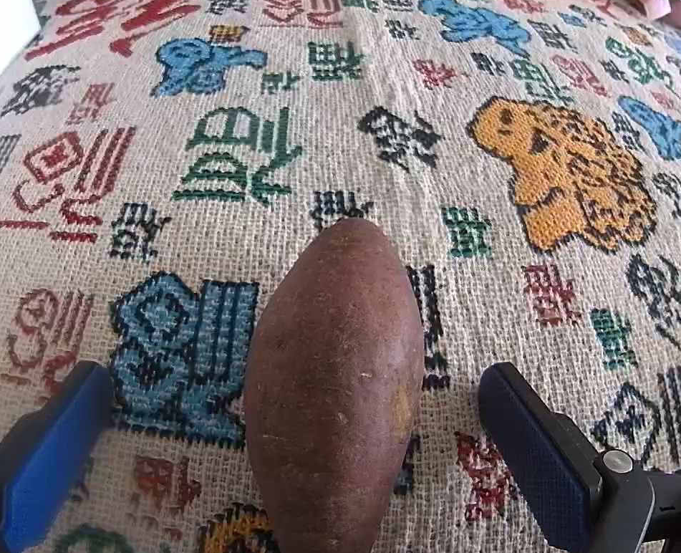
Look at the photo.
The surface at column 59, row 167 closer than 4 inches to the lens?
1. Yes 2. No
2
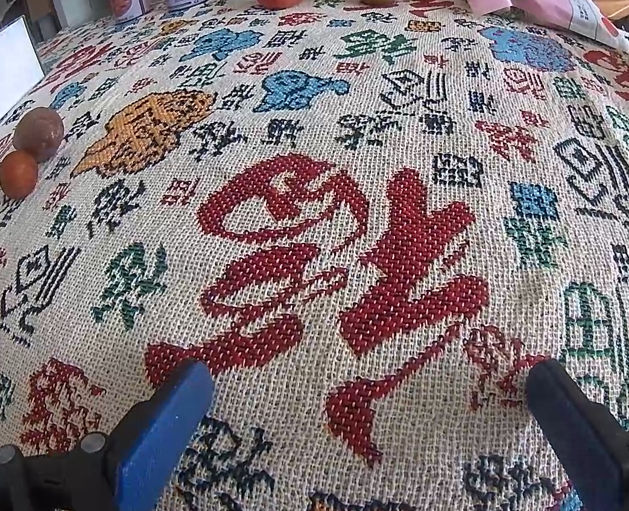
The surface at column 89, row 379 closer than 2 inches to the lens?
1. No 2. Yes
1
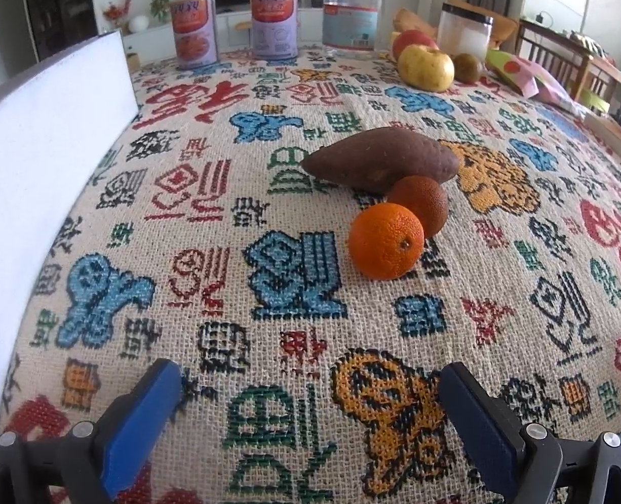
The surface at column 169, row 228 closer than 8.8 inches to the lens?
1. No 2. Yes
2
